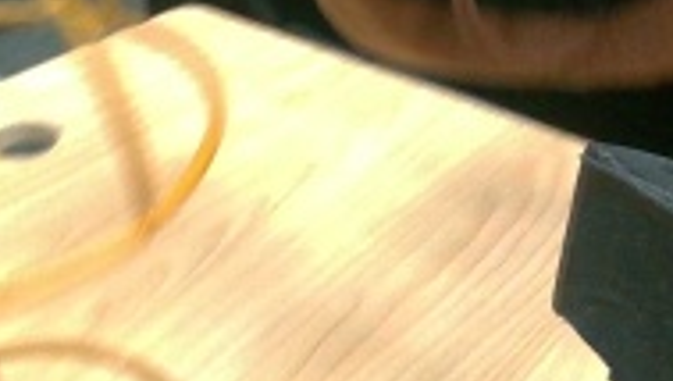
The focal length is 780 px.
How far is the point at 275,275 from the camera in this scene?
0.420 metres

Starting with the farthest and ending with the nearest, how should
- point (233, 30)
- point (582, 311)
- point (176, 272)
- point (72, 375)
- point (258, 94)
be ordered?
point (233, 30)
point (258, 94)
point (176, 272)
point (72, 375)
point (582, 311)

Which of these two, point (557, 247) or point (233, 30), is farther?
point (233, 30)

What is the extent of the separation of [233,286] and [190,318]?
0.032 metres

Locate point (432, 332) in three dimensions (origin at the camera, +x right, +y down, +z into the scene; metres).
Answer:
(0.044, 0.069, 0.398)

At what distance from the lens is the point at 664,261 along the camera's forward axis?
0.088 metres

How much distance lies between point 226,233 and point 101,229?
0.073 metres

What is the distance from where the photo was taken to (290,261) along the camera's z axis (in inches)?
16.92

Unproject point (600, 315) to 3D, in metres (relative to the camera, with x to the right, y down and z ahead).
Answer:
(0.030, 0.014, 0.099)

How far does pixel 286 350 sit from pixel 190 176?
152 millimetres

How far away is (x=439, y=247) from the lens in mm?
452

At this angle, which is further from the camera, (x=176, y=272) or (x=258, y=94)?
(x=258, y=94)

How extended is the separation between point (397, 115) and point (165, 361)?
10.83 inches

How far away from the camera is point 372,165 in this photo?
51.6 cm

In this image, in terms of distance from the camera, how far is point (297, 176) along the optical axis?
49.8cm

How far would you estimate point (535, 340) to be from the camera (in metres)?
0.401

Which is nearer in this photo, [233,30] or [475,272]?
[475,272]

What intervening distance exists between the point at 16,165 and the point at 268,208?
0.171 metres

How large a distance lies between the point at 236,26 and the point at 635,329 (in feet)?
2.033

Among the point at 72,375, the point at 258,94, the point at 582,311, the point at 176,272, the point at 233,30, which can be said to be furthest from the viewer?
the point at 233,30

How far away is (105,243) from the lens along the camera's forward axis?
427 millimetres

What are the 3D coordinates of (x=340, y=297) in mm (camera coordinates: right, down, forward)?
(0, 55, 411)

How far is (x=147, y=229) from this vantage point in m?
0.440
